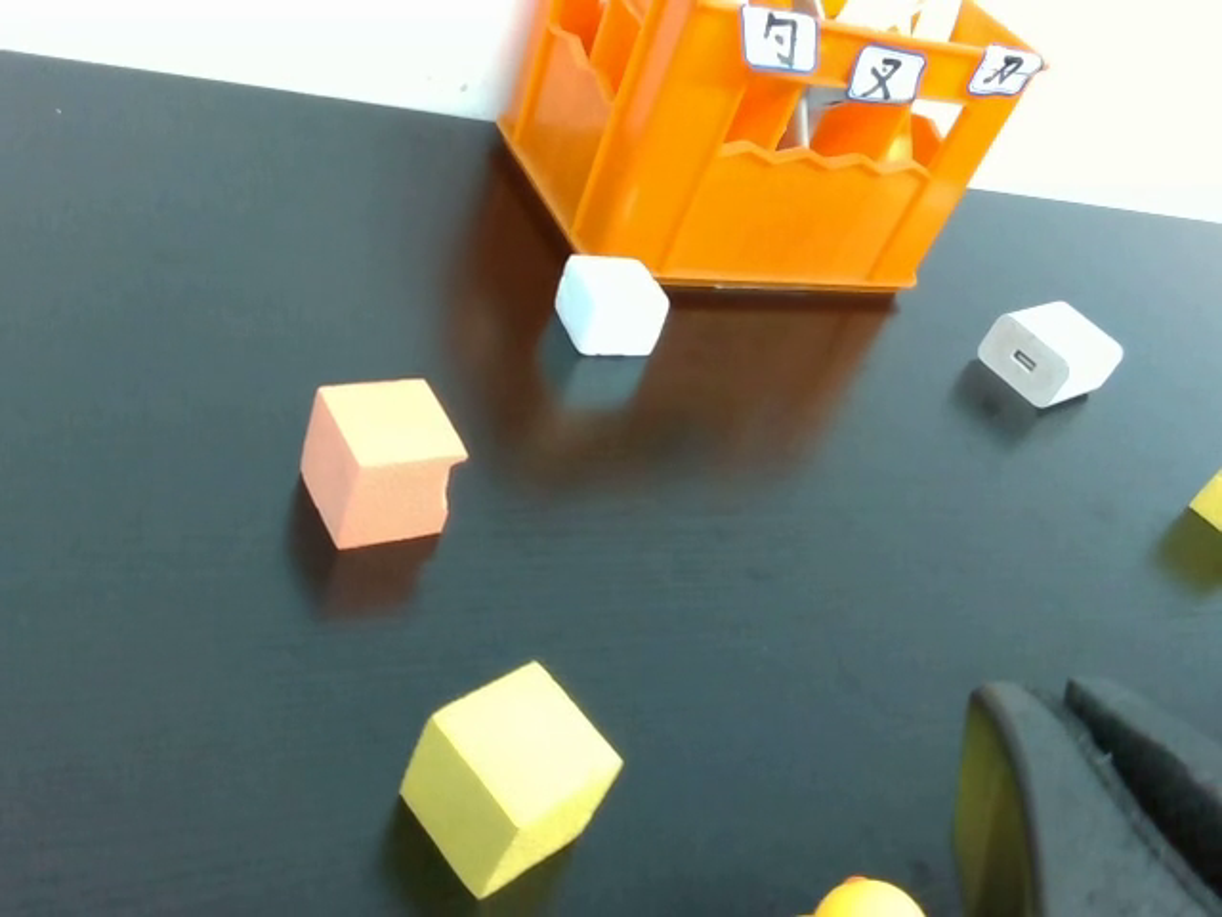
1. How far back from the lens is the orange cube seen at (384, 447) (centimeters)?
35.1 centimeters
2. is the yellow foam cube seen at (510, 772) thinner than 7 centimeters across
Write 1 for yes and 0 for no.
1
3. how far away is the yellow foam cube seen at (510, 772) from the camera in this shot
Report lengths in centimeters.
28.0 centimeters
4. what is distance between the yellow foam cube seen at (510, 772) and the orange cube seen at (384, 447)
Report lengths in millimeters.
116 millimeters
